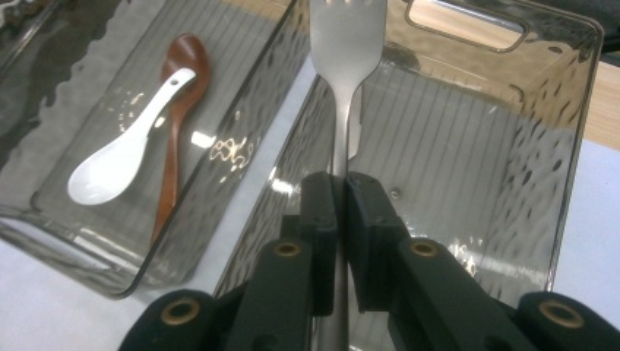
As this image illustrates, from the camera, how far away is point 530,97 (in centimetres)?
25.4

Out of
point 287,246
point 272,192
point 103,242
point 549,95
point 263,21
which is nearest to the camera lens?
point 287,246

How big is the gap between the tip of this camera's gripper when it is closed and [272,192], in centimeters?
7.9

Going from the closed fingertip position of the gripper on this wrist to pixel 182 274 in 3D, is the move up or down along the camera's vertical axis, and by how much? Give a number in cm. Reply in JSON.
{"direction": "down", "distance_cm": 5.8}

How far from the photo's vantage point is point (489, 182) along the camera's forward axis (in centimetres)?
24.4

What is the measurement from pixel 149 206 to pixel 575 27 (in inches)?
12.84

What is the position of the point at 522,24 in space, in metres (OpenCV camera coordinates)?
(0.149, -0.106, 0.219)

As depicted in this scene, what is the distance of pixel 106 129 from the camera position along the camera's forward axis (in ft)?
0.877

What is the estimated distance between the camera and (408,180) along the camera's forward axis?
9.71 inches

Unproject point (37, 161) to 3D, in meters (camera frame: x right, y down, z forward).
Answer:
(-0.212, -0.012, 0.246)

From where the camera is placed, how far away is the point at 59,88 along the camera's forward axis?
23.9 cm

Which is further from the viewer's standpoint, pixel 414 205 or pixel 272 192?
pixel 414 205

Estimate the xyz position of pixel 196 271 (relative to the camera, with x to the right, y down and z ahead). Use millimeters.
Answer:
(-84, 71, 236)

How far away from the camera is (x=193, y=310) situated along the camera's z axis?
5.8 centimetres

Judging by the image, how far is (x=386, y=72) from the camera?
27.2cm

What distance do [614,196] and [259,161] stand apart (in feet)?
0.894

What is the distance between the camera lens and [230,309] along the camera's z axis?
6.5cm

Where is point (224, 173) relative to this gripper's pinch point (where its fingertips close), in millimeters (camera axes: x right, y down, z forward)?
(-66, -11, 101)

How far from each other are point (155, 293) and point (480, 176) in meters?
0.262

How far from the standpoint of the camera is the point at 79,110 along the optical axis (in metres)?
0.262

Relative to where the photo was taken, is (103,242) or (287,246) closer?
(287,246)

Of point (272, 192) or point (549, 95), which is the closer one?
point (272, 192)

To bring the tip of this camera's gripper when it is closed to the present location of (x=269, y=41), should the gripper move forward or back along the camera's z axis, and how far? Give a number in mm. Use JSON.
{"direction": "forward", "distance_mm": 86}

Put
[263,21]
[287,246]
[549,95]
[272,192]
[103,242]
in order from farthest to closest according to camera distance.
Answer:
1. [263,21]
2. [103,242]
3. [549,95]
4. [272,192]
5. [287,246]

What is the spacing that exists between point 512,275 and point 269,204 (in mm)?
150

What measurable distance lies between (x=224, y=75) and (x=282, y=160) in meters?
0.137

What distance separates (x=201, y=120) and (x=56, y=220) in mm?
138
